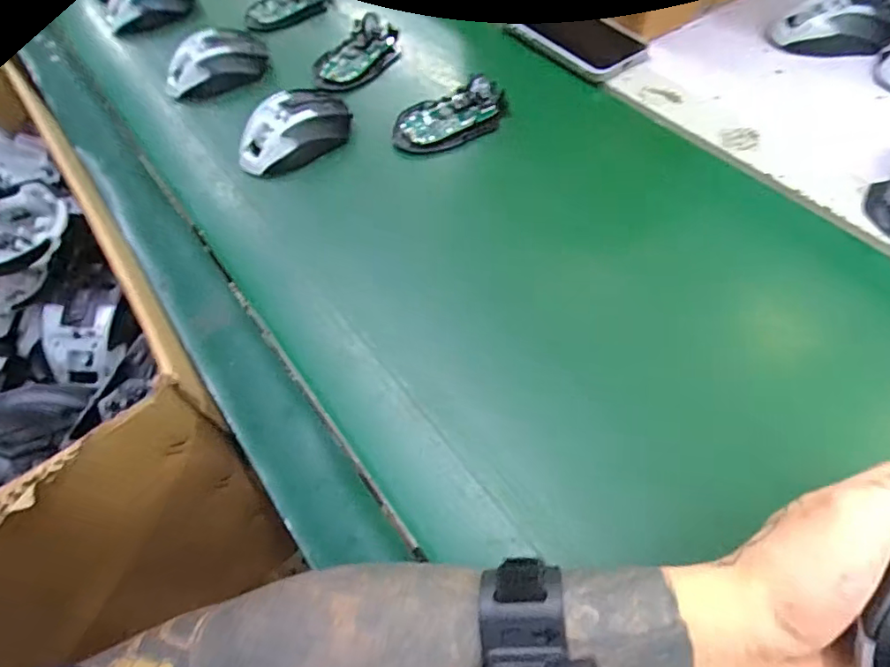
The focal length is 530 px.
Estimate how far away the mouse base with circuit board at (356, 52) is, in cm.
58.1
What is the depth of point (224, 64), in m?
0.56
